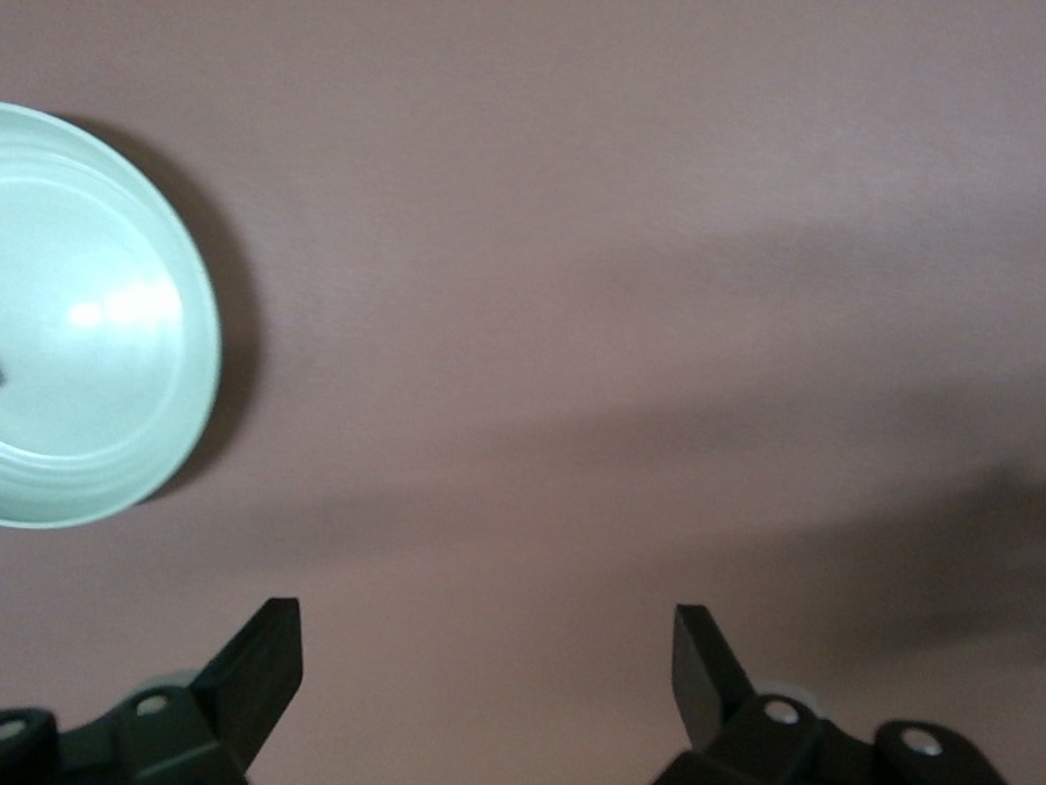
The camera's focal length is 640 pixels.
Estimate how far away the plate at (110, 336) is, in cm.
30.4
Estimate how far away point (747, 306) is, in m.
0.318
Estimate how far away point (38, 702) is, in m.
0.360
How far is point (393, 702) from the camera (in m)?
0.361
